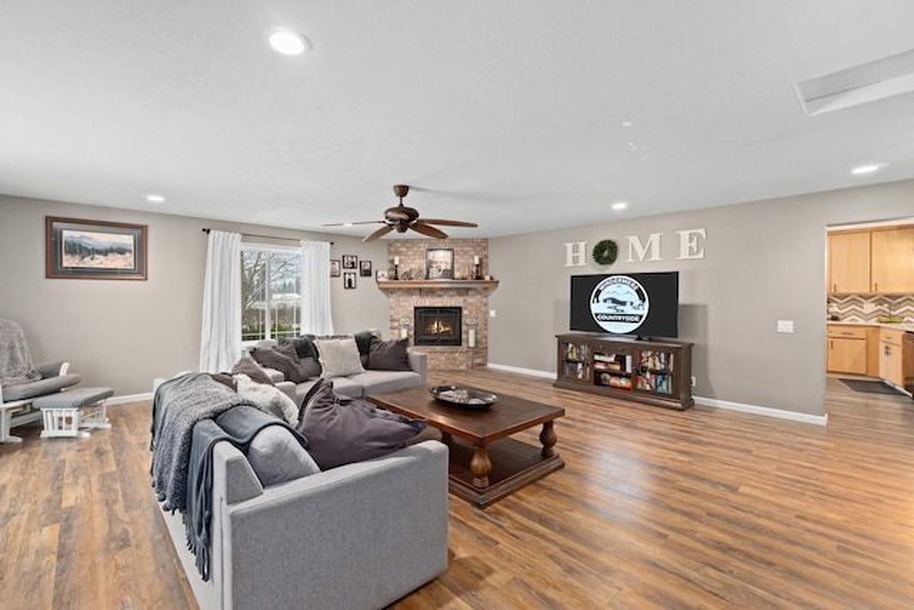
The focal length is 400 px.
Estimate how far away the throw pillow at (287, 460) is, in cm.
158.7
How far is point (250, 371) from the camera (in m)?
3.371
